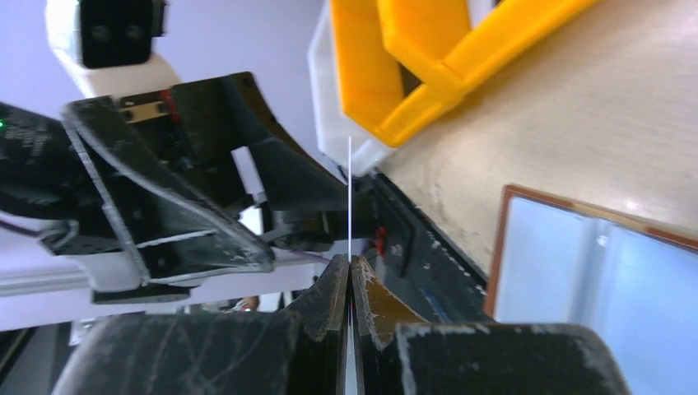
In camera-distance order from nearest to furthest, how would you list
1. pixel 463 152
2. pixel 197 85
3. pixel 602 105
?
pixel 602 105 → pixel 197 85 → pixel 463 152

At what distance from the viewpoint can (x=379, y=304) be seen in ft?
0.289

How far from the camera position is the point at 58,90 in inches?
21.45

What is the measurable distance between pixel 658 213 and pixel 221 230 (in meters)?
0.209

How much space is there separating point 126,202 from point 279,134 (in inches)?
3.86

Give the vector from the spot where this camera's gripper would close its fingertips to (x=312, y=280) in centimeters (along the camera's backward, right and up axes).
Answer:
(-75.1, -10.7, -16.9)

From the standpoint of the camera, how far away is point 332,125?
475mm

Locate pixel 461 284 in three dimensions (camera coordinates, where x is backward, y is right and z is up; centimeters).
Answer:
(-31.8, 9.4, -7.3)

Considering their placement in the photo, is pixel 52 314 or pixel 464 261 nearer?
pixel 464 261

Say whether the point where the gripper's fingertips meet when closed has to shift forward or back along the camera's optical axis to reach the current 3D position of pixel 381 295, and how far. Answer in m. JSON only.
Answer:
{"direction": "back", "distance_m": 0.053}

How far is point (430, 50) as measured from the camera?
24.2 cm

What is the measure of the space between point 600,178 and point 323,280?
0.556 ft

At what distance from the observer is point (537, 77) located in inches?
8.92

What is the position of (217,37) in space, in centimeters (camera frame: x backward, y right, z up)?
(-58.3, -22.7, 27.2)

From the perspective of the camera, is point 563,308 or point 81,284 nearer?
point 563,308

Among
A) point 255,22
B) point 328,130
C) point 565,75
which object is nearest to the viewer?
point 565,75

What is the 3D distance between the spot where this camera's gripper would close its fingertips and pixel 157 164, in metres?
0.111

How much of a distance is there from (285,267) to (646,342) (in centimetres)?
76.6

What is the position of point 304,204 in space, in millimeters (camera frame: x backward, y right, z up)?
(-242, -34, -1)

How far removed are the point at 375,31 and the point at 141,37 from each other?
243mm

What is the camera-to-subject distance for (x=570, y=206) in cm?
20.6

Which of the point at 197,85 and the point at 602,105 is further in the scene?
the point at 197,85

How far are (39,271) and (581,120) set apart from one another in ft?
2.931

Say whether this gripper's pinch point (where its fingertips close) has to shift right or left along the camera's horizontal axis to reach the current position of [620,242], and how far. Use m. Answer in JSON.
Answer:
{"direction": "right", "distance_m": 0.133}

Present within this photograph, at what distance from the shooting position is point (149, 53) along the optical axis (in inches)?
8.29

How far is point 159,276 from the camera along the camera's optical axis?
0.639 ft

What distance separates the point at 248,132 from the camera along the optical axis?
0.244m
